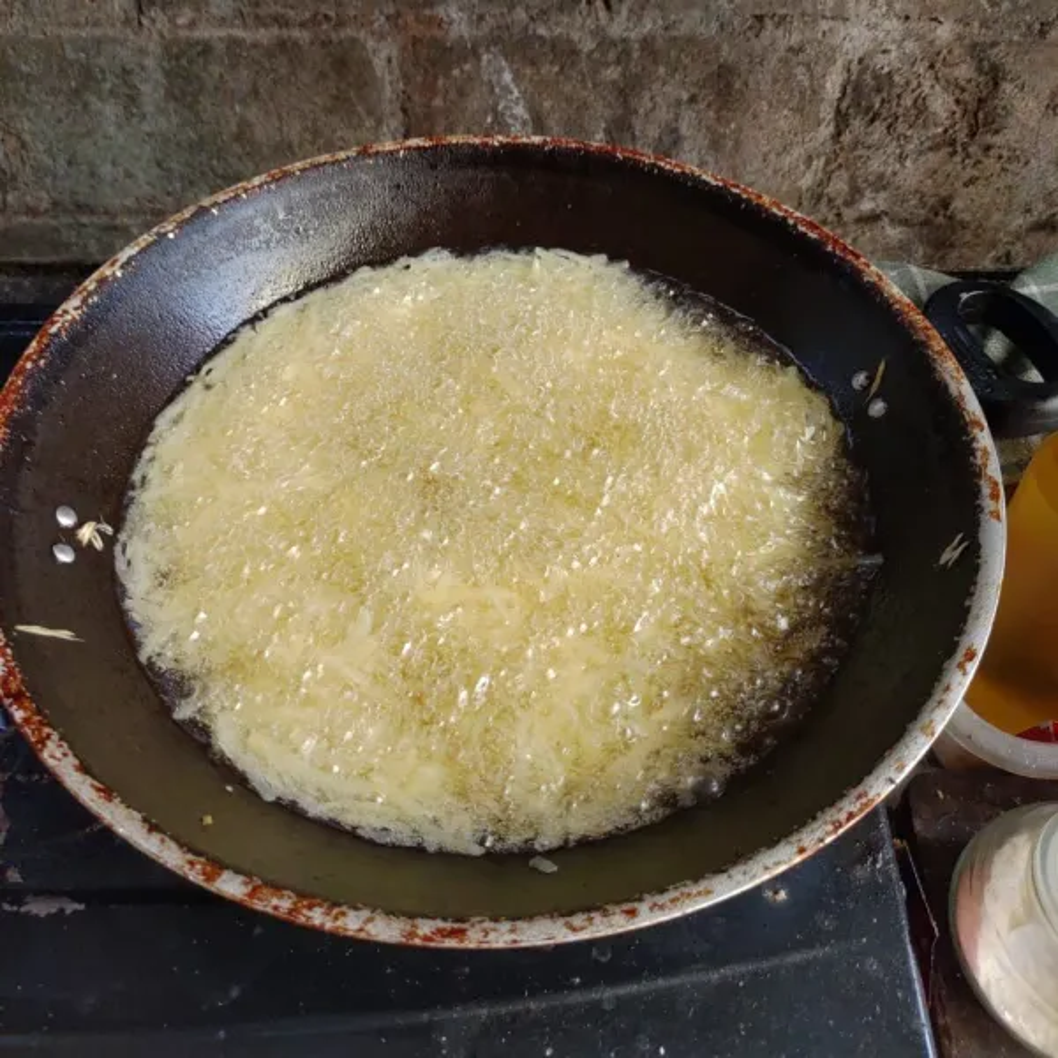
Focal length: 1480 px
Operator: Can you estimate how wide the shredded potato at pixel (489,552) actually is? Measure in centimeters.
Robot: 23.5cm.
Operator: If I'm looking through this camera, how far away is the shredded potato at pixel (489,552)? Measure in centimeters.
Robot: 47.9cm.
